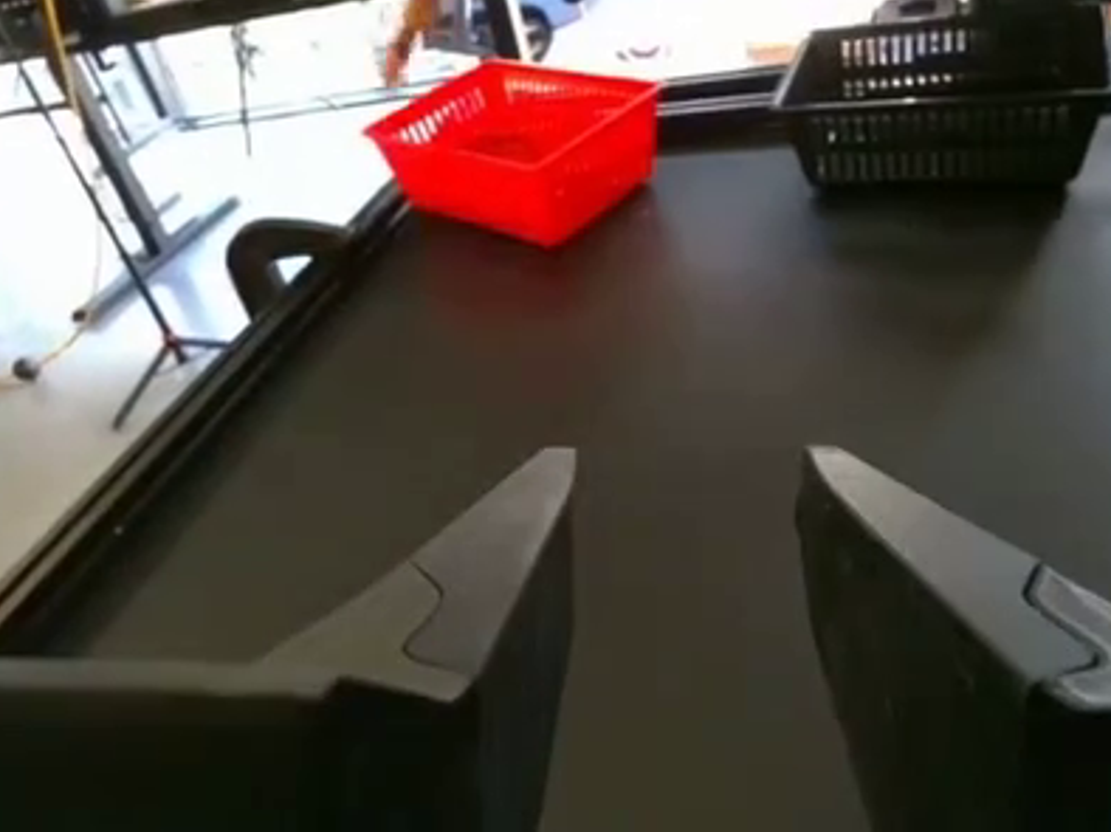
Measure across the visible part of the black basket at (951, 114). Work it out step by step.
Actual span ≈ 15.2 cm
Edge pixels: (776, 97), (1109, 93)
Span in the image = √((1109 - 776)² + (97 - 93)²) = 333 px
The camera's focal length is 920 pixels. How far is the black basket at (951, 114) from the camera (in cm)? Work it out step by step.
Depth = focal length · actual span / span in the image = 920 · 15.2 / 333 = 42.0 cm
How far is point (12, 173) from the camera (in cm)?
373.5
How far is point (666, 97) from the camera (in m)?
0.623
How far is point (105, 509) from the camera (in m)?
0.366
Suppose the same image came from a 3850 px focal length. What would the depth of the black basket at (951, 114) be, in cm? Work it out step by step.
Depth = focal length · actual span / span in the image = 3850 · 15.2 / 333 = 175.7 cm
